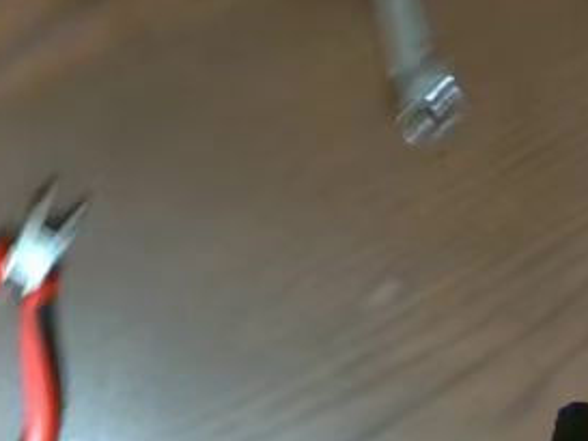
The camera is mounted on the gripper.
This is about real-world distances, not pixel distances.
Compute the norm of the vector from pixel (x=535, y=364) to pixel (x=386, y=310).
Between pixel (x=535, y=364) and pixel (x=386, y=310), the distance is 61 mm.
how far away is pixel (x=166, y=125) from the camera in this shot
From the viewpoint of this photo, pixel (x=166, y=125) is 234 mm away.
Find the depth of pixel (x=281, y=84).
The z-distance from the camera to pixel (x=281, y=84) is 239 mm.
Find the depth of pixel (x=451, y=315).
Pixel (x=451, y=315) appears at a camera distance of 262 mm.
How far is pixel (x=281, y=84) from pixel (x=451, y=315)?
The estimated distance from pixel (x=451, y=315) to pixel (x=281, y=84) is 103 mm.
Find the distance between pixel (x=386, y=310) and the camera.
Measured from the camera, pixel (x=386, y=310) is 257 mm away.
